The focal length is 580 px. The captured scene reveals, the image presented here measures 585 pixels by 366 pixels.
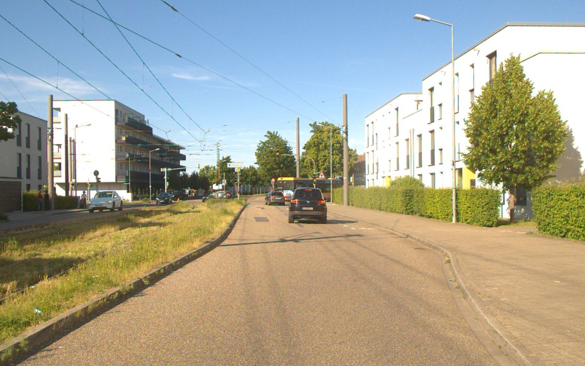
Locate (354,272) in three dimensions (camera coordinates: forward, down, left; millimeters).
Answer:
(11044, 1637, -1194)

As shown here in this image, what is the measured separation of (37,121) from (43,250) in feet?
165

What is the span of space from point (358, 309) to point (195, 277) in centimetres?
349

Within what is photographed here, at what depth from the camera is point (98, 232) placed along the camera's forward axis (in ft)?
67.8

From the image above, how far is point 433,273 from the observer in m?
11.0

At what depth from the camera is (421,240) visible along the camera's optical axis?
18.1 metres

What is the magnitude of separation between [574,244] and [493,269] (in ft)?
16.6

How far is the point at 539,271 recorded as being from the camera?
10.0 metres

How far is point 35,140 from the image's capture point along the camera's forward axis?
195ft

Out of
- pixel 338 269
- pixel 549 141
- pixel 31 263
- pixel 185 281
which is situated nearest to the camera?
pixel 185 281

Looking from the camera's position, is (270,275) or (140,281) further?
(270,275)

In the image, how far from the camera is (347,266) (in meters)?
11.8

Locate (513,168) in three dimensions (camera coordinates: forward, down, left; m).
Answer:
(23.30, -0.57, -8.95)

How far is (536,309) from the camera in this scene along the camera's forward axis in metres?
6.85

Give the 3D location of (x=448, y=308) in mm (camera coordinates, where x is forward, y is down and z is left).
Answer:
(7678, 1593, -2087)

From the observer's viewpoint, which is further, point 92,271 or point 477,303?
point 92,271

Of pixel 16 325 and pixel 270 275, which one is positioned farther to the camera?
pixel 270 275

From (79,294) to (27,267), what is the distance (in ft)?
12.1

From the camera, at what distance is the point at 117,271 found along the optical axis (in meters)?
9.61

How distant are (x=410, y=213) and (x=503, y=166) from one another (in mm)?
9529

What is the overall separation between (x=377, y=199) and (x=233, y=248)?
27427mm

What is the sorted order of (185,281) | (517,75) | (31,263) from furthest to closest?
1. (517,75)
2. (31,263)
3. (185,281)

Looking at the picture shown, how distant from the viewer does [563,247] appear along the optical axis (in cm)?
1358
